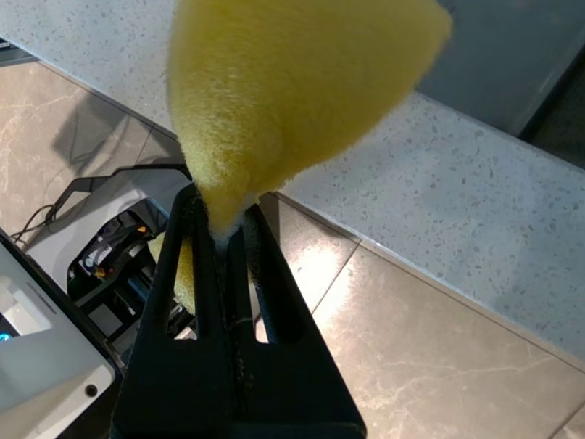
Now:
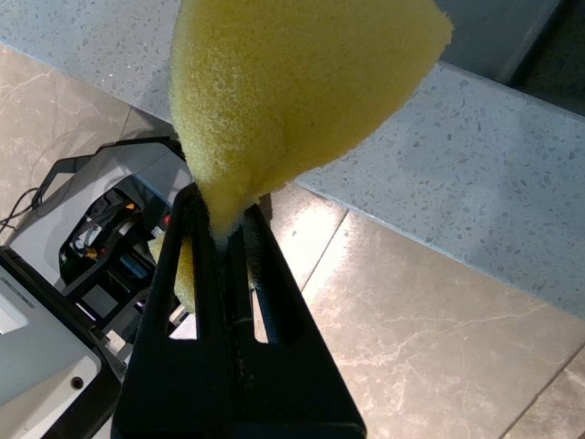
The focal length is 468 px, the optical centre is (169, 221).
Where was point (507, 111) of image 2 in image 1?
[517, 161]
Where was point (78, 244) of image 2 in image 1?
[88, 262]
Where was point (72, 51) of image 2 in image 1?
[118, 76]
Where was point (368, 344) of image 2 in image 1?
[366, 386]
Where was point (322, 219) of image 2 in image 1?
[327, 258]
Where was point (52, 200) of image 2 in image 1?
[66, 218]
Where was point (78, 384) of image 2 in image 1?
[92, 392]
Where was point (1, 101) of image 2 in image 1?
[23, 119]
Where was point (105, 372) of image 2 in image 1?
[117, 383]
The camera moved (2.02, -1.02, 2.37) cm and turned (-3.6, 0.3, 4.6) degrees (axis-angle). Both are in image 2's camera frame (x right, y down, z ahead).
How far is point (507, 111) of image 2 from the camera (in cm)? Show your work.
In image 1: (517, 161)
Lens distortion: too large to triangulate
Estimated depth ~ 26.8 cm
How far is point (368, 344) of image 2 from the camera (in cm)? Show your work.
In image 1: (366, 386)
Lens distortion: small
Corrected for the turn = (366, 386) rotated by (3.6, -0.3, -4.6) degrees = (371, 338)
Shift in y = 338 - 344 = -6 px, too small to triangulate
Estimated depth ~ 127.9 cm
